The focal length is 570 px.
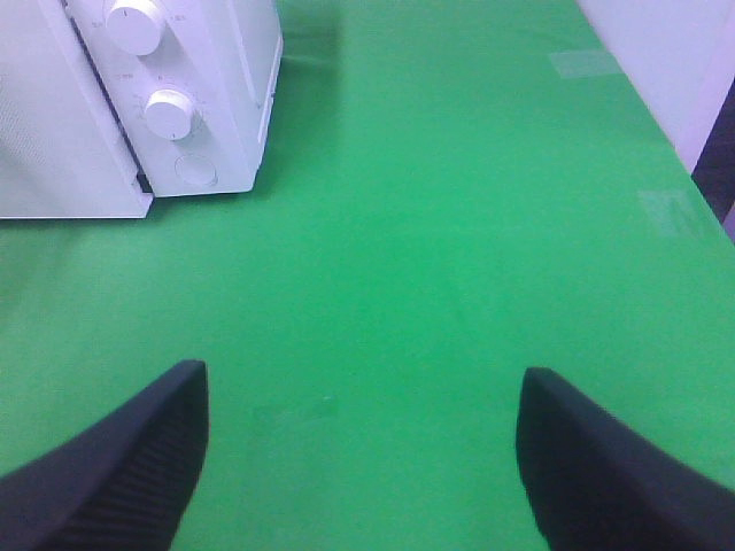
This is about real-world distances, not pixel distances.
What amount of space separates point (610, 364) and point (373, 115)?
353 mm

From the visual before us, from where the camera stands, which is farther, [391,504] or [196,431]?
[391,504]

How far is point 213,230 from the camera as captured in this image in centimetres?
51.6

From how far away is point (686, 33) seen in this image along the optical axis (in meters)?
0.530

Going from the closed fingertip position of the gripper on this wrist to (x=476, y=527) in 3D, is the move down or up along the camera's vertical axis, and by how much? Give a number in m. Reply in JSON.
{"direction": "down", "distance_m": 0.121}

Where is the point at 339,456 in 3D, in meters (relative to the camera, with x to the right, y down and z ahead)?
(-0.018, 0.126, 0.360)

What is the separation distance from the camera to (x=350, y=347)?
414 millimetres

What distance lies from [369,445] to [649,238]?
0.277 meters

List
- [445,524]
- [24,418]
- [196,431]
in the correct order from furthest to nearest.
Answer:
[24,418]
[445,524]
[196,431]

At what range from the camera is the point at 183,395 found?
100 millimetres

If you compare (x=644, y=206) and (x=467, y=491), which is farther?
(x=644, y=206)

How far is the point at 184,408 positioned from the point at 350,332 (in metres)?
0.324

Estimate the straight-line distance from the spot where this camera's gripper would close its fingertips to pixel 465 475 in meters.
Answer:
0.251

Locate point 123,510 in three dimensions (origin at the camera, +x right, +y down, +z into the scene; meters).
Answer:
(-0.033, 0.034, 0.077)

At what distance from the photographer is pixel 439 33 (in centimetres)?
71.9

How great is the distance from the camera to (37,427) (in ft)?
1.300

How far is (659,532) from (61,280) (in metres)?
0.513

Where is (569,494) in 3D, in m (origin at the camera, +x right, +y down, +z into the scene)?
(0.034, 0.041, 0.099)

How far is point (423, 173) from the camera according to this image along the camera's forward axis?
21.21 inches

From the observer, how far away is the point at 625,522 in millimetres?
81

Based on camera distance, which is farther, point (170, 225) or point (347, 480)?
point (170, 225)

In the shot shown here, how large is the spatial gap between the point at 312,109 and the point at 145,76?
22.4 centimetres

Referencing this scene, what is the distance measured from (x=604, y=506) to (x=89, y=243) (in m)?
0.519

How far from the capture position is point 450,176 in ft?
1.747

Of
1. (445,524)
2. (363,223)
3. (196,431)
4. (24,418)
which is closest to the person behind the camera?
(196,431)

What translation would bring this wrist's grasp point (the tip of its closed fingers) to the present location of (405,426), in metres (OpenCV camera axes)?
(0.024, 0.079, 0.248)

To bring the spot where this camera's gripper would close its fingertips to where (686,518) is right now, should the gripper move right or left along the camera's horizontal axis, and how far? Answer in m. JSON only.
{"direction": "right", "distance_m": 0.038}
